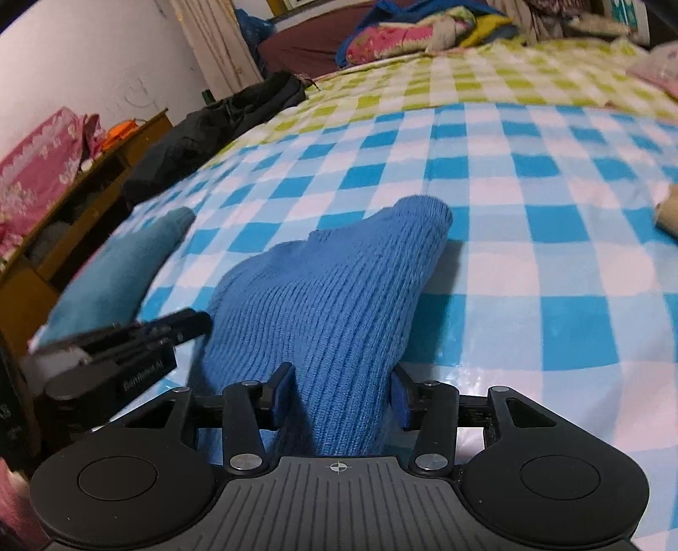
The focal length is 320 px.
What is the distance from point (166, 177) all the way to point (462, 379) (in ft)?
3.10

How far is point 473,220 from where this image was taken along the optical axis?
0.28m

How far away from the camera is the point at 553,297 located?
0.633 feet

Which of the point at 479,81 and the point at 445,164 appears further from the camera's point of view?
the point at 479,81

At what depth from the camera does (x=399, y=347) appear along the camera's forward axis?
144 mm

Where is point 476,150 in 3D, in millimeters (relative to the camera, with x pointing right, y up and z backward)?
(178, 187, -358)

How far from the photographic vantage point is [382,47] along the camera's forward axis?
130.9cm

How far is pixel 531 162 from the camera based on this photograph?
305mm

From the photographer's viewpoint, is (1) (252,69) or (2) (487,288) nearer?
(2) (487,288)

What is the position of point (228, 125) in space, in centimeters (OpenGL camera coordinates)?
(-34.2, 51.0, -82.4)

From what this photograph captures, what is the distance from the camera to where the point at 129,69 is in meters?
1.38

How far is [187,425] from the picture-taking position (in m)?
0.07

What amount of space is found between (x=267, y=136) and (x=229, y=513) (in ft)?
2.57

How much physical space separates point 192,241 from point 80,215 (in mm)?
1013

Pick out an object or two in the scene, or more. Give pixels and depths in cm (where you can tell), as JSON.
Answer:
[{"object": "black jacket", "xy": [211, 127], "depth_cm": 77.8}, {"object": "blue sweater", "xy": [334, 288], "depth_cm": 16.1}, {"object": "teal cloth", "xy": [122, 263], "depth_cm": 38.5}, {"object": "wooden shelf", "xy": [71, 204]}]

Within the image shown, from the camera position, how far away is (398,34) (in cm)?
124.9

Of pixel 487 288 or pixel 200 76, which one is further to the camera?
pixel 200 76

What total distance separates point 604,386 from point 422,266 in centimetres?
14.5
